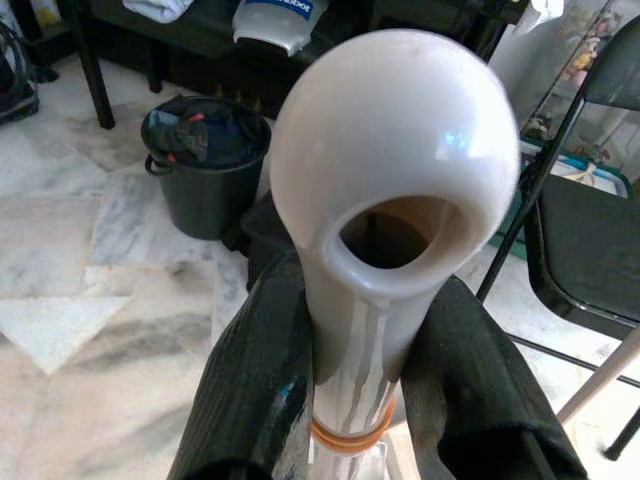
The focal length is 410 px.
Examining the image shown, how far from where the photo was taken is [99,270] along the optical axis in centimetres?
94.5

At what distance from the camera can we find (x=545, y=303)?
26.88 inches

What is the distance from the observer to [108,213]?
1.049 m

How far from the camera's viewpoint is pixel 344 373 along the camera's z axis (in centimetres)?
7.7

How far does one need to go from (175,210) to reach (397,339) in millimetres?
997

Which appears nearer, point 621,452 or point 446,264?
point 446,264

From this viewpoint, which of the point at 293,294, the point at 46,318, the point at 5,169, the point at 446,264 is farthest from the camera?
the point at 5,169

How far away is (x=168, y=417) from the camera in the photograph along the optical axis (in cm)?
79.1

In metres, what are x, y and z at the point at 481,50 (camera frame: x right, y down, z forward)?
(0.379, -0.462, 0.953)

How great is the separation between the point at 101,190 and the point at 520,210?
104.2 centimetres

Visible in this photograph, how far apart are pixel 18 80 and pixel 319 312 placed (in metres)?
1.464

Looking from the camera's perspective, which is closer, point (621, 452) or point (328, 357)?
point (328, 357)

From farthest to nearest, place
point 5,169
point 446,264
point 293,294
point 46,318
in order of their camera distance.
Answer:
1. point 5,169
2. point 46,318
3. point 293,294
4. point 446,264

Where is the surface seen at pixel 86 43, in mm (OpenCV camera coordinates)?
(-617, -526, 1048)

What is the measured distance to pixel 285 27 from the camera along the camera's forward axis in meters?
0.851

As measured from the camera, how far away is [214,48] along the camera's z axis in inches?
35.64

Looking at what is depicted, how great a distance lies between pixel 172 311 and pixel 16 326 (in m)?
0.305

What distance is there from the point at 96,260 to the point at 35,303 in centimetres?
15.0

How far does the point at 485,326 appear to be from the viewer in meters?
0.069

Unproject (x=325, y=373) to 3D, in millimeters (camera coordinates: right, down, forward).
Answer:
(1, 26, 80)

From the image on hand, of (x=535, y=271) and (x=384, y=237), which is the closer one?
(x=384, y=237)

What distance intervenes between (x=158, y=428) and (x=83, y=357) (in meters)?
0.218

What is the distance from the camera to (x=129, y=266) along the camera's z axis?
967mm
